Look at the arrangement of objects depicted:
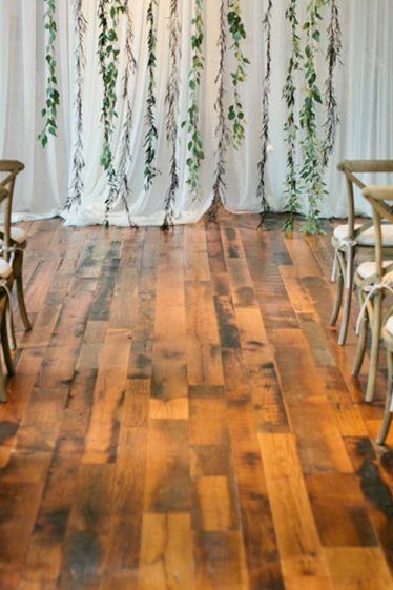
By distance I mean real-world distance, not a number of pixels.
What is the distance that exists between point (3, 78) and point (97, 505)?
4.86 metres

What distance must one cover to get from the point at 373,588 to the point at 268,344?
227 centimetres

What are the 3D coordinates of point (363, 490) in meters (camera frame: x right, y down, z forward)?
(0.54, 0.64, 3.85)

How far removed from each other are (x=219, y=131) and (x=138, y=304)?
256 centimetres

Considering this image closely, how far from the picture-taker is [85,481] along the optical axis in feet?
12.8

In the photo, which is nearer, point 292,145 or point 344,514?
point 344,514

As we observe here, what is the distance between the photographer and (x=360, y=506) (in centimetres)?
373

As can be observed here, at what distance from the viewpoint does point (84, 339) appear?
18.0ft

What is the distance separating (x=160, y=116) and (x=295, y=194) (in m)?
1.09

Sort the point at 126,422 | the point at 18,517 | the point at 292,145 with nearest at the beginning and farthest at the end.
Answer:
the point at 18,517 → the point at 126,422 → the point at 292,145

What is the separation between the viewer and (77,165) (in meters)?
8.11

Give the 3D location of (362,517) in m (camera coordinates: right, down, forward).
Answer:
(0.51, 0.69, 3.65)

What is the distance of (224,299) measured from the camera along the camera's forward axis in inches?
244

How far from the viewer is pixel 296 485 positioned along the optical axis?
3.89m

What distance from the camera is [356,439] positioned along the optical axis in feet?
14.1

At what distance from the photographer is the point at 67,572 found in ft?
10.8

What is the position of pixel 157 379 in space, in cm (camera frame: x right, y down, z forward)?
(-17, 35, 495)

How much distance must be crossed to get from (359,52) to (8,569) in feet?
18.7

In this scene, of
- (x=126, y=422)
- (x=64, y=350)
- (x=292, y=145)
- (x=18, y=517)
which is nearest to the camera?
(x=18, y=517)

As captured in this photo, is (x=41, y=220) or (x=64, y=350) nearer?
(x=64, y=350)

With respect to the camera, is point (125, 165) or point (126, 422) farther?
point (125, 165)

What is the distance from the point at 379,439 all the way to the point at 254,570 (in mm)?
1070

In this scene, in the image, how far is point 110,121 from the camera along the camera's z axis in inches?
318
